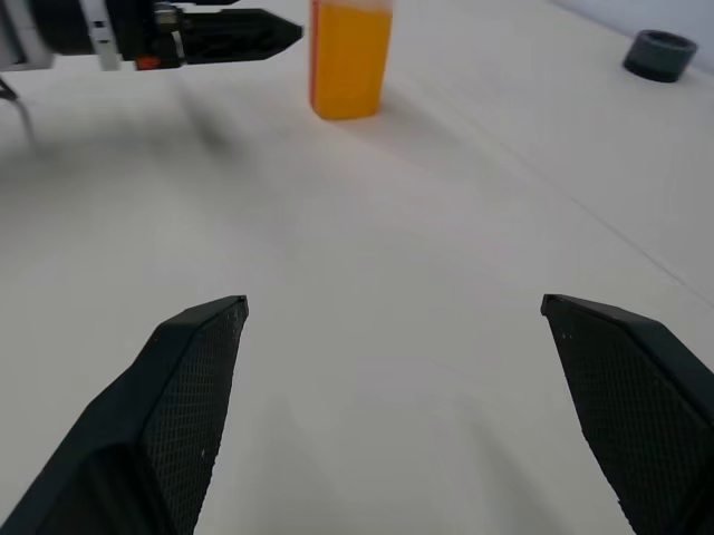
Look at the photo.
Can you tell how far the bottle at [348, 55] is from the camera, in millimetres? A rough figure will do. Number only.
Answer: 333
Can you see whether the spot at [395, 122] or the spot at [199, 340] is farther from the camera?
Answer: spot at [395, 122]
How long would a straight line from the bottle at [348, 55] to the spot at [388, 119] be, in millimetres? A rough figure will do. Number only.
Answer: 70
